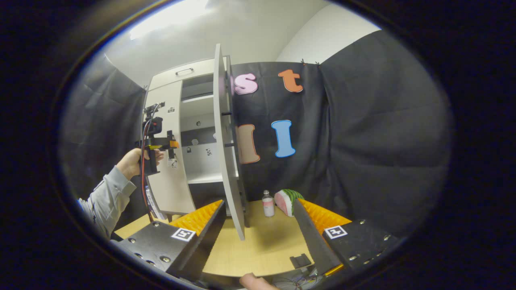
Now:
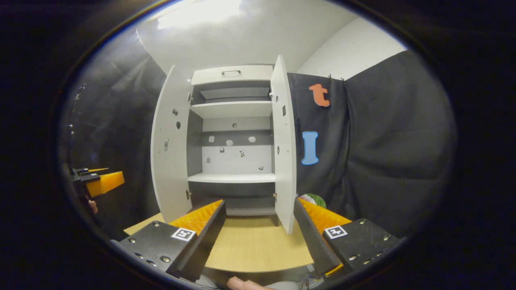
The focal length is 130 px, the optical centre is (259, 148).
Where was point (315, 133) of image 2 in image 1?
[288, 122]
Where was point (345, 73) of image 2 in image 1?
[320, 57]
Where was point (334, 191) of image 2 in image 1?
[319, 184]
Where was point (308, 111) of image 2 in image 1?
[278, 99]
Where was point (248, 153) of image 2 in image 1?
[214, 151]
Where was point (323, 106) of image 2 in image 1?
[295, 92]
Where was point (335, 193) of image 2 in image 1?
[320, 185]
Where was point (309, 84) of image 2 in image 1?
[279, 71]
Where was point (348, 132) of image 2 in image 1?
[328, 118]
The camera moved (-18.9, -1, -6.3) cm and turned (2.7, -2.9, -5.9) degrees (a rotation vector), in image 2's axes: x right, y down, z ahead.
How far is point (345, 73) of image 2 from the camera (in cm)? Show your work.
In image 1: (320, 57)
Lens distortion: too large to triangulate
Depth by eye ≈ 101.2 cm
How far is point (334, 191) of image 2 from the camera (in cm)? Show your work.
In image 1: (319, 184)
Lens distortion: too large to triangulate
Depth by eye ≈ 107.0 cm
